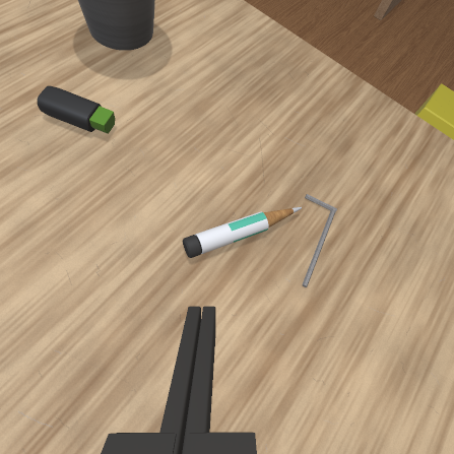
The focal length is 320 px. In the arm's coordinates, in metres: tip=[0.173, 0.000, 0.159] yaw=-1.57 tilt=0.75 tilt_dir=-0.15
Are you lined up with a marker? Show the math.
Marker: at (233, 232)
Going straight down, the gripper lands at: (194, 339)
Error right in the picture ≈ 0.021 m
Error up in the picture ≈ 0.066 m
Picture right, in the arm's axes = (cos(yaw), sin(yaw)) = (cos(-1.57), sin(-1.57)) = (0.001, -1.000)
Picture up, in the arm's axes = (-sin(yaw), cos(yaw)) = (1.000, 0.001)
Move = error right · picture right + error up · picture up = 0.021 · (0.001, -1.000) + 0.066 · (1.000, 0.001) = (0.066, -0.021) m
Goal = tip + move = (0.173, 0.000) + (0.066, -0.021) = (0.239, -0.021) m
Distance to move = √(0.066² + (-0.021)²) = 0.069 m
Lined up (within 0.02 m)? 0.069 ≥ 0.02, so no
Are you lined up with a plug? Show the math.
Plug: at (75, 110)
Going straight down, the gripper lands at: (194, 339)
Error right in the picture ≈ -0.089 m
Error up in the picture ≈ 0.149 m
Picture right, in the arm's axes = (cos(yaw), sin(yaw)) = (cos(-1.57), sin(-1.57)) = (0.001, -1.000)
Picture up, in the arm's axes = (-sin(yaw), cos(yaw)) = (1.000, 0.001)
Move = error right · picture right + error up · picture up = -0.089 · (0.001, -1.000) + 0.149 · (1.000, 0.001) = (0.149, 0.089) m
Goal = tip + move = (0.173, 0.000) + (0.149, 0.089) = (0.322, 0.089) m
Distance to move = √(0.149² + 0.089²) = 0.174 m
Lined up (within 0.02 m)? 0.174 ≥ 0.02, so no
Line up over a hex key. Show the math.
Hex key: at (322, 238)
Going straight down, the gripper lands at: (194, 339)
Error right in the picture ≈ 0.087 m
Error up in the picture ≈ 0.071 m
Picture right, in the arm's axes = (cos(yaw), sin(yaw)) = (cos(-1.57), sin(-1.57)) = (0.001, -1.000)
Picture up, in the arm's axes = (-sin(yaw), cos(yaw)) = (1.000, 0.001)
Move = error right · picture right + error up · picture up = 0.087 · (0.001, -1.000) + 0.071 · (1.000, 0.001) = (0.071, -0.087) m
Goal = tip + move = (0.173, 0.000) + (0.071, -0.087) = (0.244, -0.087) m
Distance to move = √(0.071² + (-0.087)²) = 0.112 m
Already lined up (within 0.02 m)? 0.112 ≥ 0.02, so no
